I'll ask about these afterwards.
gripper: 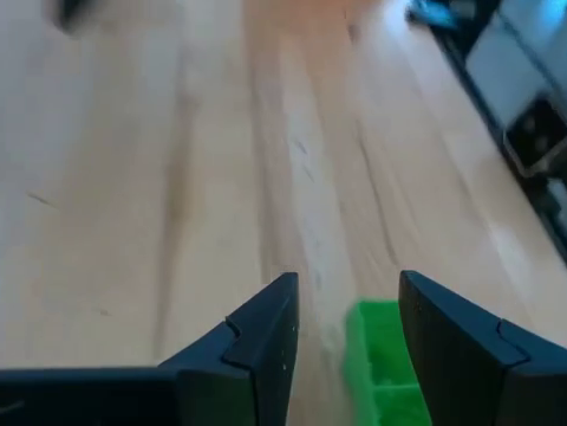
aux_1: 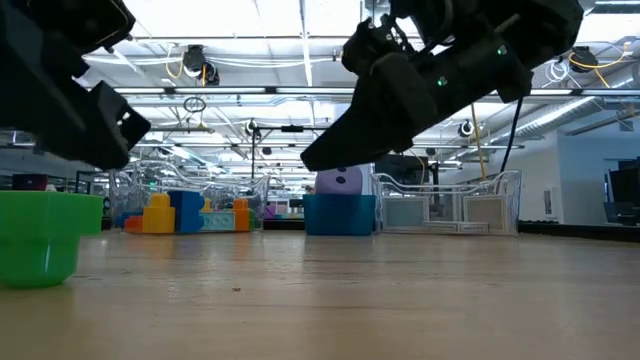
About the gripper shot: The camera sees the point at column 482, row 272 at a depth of 21 cm.
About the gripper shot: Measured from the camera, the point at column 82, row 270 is 18 cm away.
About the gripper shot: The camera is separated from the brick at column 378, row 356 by 17 cm.
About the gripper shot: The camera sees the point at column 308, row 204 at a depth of 22 cm.
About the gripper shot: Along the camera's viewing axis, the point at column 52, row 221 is 19 cm out.
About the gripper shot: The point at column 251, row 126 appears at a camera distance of 26 cm.
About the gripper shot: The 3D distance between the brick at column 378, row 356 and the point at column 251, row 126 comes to 16 cm.
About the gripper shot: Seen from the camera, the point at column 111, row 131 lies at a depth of 23 cm.
